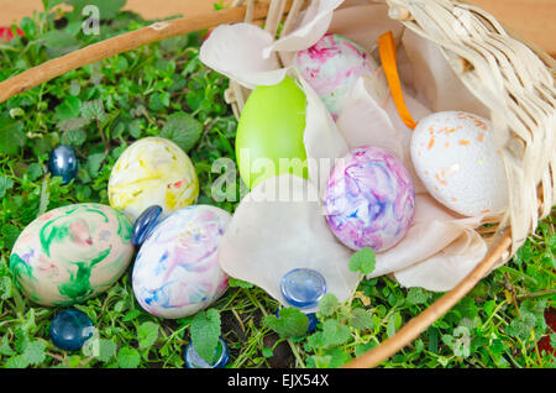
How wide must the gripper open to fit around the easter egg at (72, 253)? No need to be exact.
Around 4 centimetres

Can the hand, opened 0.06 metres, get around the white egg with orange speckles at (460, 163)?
Yes

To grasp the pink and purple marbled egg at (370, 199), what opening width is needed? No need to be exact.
Around 4 centimetres

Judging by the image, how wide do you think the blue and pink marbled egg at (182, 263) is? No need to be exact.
Around 4 centimetres

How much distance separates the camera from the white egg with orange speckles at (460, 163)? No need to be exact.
Around 37 centimetres

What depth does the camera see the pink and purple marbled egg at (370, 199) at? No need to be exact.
Around 37 centimetres

